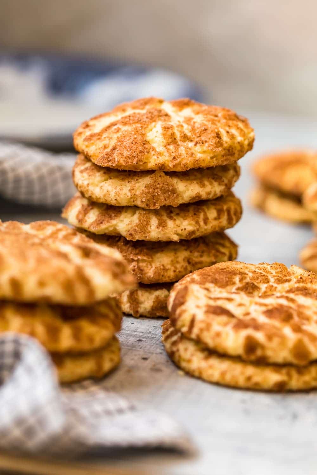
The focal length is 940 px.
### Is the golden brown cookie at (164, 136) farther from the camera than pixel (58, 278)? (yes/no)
Yes.

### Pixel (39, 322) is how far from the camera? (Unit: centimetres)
Somewhere near 32.1 cm.

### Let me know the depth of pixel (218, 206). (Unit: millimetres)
It's 407 mm away.

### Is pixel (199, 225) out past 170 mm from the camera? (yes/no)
Yes.

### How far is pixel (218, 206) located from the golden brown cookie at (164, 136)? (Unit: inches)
About 1.7 in apart.

